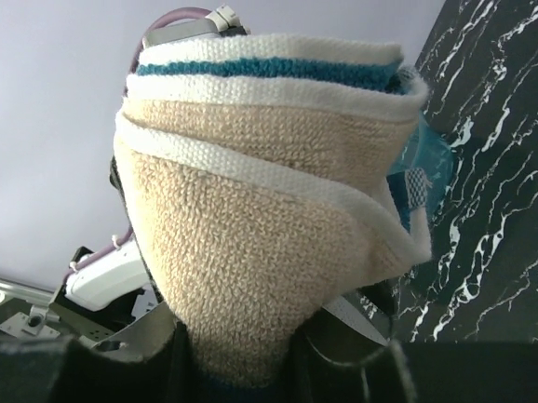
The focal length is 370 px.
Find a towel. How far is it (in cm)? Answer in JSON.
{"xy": [257, 143], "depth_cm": 7.7}
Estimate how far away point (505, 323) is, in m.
0.34
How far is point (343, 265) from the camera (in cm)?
8.6
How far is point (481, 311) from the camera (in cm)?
36.7
